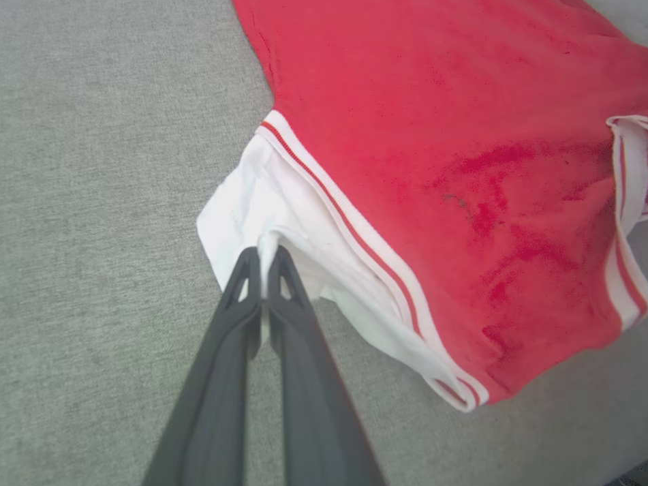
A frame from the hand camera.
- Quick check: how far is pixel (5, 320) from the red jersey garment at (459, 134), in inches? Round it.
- 10 in
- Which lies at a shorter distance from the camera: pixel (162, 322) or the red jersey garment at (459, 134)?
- pixel (162, 322)
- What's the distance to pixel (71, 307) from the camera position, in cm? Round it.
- 13 cm
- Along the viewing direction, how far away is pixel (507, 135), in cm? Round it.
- 21 cm
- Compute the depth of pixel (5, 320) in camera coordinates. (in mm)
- 123 mm
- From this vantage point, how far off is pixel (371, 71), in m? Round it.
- 0.21 m
